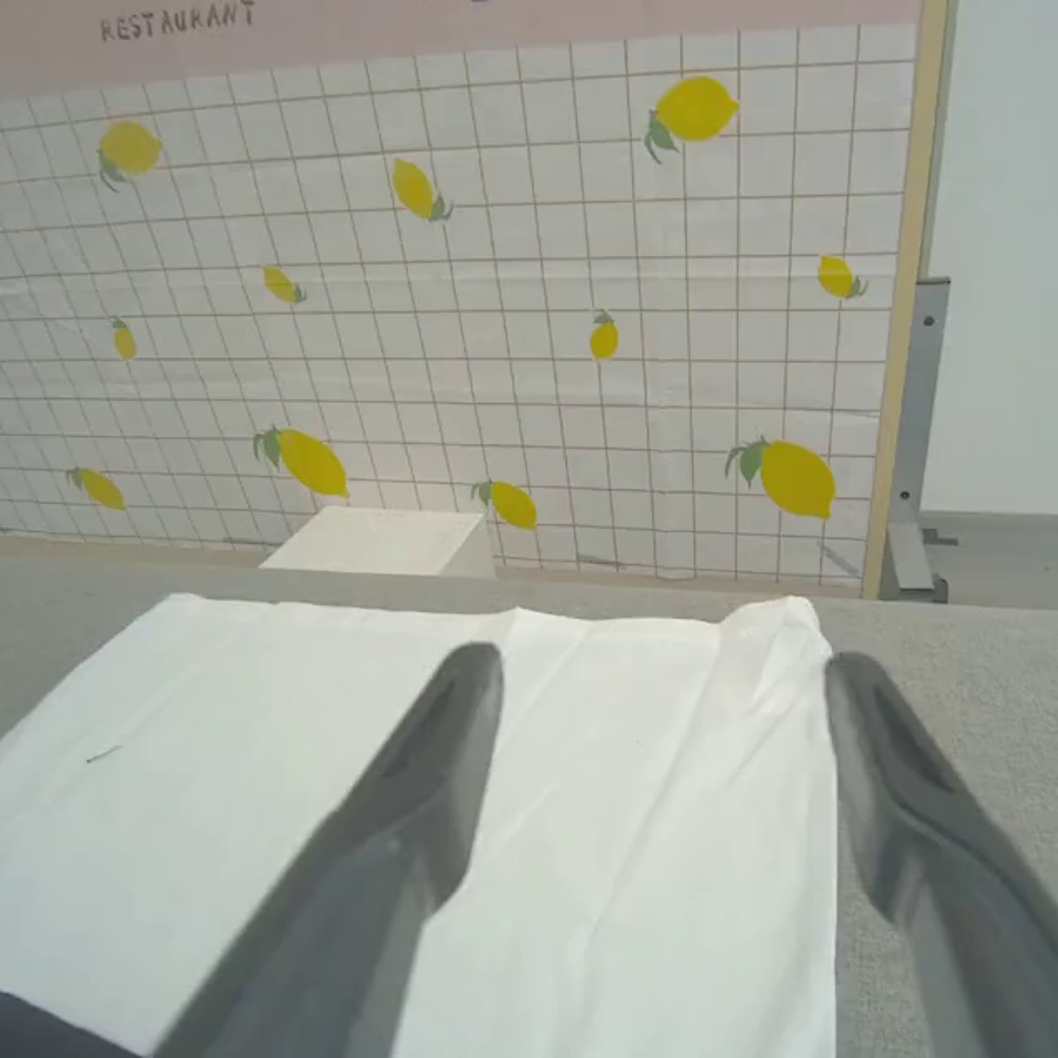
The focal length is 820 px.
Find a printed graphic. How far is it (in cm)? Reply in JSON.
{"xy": [288, 446], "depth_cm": 95.6}
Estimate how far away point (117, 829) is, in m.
0.293
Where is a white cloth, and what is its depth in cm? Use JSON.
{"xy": [613, 1042], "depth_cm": 22.2}
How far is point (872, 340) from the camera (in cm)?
74.4
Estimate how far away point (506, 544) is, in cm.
96.5
